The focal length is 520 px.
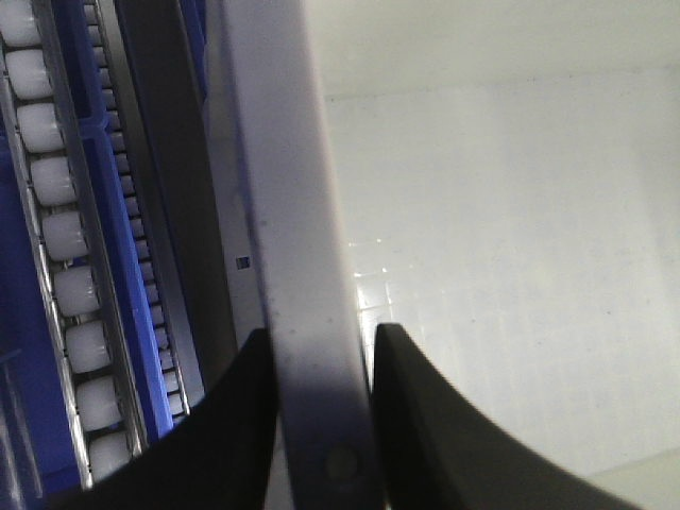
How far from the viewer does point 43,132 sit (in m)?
0.336

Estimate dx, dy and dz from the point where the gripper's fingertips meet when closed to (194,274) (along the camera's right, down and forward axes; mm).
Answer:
(-72, -7, 165)

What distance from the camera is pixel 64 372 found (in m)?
0.328

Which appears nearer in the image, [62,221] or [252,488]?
[252,488]

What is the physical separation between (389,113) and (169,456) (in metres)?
0.277

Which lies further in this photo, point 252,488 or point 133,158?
point 133,158

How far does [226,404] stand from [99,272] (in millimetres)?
278

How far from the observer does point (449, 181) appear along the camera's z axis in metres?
0.324

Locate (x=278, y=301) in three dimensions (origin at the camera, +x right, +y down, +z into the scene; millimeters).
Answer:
(-8, 12, 89)

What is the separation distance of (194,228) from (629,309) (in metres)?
0.280

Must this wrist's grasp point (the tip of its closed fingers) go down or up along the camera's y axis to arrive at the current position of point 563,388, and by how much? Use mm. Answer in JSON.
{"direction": "down", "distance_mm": 66}

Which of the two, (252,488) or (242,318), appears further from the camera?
(242,318)

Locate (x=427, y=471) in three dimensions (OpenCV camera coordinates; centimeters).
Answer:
(1.3, 3.2, 7.1)

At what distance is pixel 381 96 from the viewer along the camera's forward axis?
319 millimetres

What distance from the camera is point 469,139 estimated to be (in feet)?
1.080

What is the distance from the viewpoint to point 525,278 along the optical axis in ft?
1.086

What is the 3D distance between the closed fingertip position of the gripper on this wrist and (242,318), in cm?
21.8

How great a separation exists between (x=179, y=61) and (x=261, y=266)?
247 millimetres

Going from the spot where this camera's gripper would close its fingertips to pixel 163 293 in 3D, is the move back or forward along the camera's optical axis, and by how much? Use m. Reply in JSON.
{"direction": "forward", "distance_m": 0.173}

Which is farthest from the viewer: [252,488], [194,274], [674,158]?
[674,158]

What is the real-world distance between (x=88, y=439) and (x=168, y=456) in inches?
11.71

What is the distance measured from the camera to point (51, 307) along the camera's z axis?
33.3cm

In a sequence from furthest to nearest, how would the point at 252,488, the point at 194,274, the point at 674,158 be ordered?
the point at 674,158
the point at 194,274
the point at 252,488

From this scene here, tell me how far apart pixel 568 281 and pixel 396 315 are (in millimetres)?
118

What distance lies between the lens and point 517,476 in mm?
65

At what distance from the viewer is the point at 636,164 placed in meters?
0.355

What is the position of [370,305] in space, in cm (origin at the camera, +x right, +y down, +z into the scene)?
(2.6, 4.3, 30.9)
